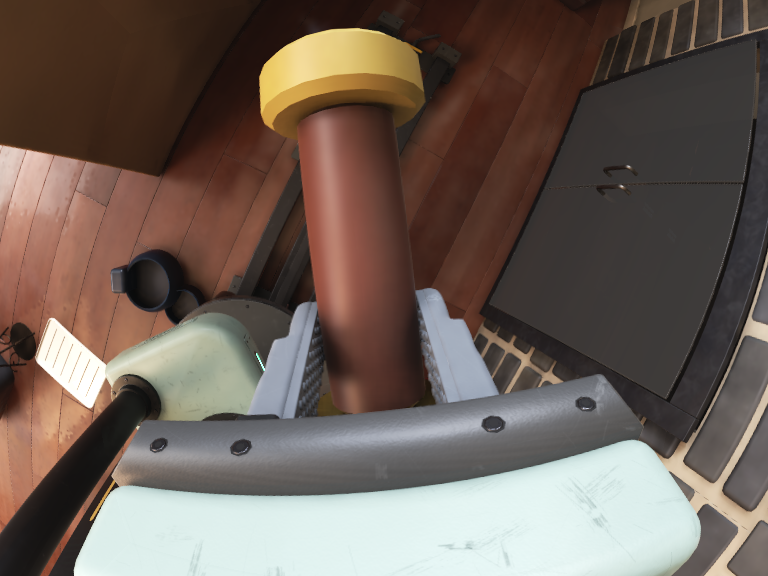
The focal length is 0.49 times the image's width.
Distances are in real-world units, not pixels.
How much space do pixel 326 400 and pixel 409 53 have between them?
5.84 inches

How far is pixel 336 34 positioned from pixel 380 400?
13.2 cm

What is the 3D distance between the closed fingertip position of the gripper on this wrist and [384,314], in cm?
3.1

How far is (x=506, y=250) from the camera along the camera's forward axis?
112.9 cm

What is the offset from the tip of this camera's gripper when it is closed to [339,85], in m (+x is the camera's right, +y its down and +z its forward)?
(-0.009, -0.080, -0.051)

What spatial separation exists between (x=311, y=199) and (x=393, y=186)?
0.100 feet

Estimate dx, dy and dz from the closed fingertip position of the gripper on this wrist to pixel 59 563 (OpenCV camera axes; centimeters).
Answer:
(-37.7, 31.3, 7.3)

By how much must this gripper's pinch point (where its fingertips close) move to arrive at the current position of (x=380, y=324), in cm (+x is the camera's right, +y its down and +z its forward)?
(0.5, 0.1, -3.1)

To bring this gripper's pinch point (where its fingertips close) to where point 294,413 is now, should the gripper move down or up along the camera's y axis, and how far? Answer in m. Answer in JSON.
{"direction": "down", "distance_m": 0.022}

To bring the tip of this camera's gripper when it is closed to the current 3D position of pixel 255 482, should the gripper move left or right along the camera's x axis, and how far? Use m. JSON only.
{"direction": "left", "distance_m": 0.017}

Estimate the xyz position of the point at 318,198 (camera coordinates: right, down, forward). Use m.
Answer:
(-0.023, -0.032, 0.131)

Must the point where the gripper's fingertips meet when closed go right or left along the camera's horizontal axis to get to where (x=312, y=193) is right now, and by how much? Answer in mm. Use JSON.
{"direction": "left", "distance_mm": 20}

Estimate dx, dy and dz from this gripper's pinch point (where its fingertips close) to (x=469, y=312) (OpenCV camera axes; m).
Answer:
(0.271, 0.064, 0.981)

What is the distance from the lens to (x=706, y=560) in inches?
10.79

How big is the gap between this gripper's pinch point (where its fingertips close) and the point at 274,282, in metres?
0.905

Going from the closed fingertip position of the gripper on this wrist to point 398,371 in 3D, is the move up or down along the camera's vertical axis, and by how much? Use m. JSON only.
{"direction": "down", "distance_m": 0.019}

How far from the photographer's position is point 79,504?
254mm

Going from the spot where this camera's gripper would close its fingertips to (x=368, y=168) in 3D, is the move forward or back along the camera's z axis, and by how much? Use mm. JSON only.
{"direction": "back", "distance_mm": 35}

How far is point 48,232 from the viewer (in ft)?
2.769

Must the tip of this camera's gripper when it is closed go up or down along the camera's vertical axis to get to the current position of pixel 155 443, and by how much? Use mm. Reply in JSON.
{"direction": "down", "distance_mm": 22}
